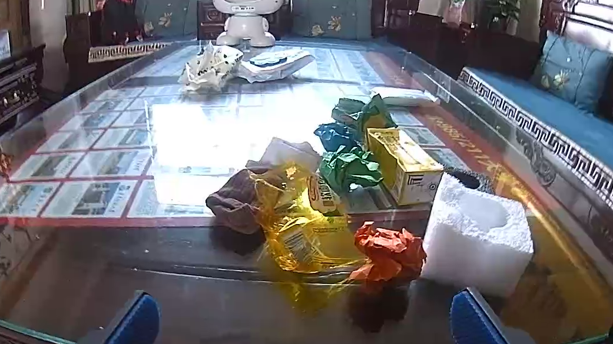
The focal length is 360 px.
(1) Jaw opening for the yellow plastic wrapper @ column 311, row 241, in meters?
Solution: Approximately 0.064 m
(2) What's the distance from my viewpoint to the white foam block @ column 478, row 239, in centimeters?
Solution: Approximately 24.2 cm
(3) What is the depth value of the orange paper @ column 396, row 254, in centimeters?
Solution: Approximately 24.4 cm
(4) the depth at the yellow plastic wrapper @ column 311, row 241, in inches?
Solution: Approximately 10.3 in
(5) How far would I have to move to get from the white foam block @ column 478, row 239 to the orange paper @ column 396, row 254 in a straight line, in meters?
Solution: Approximately 0.064 m
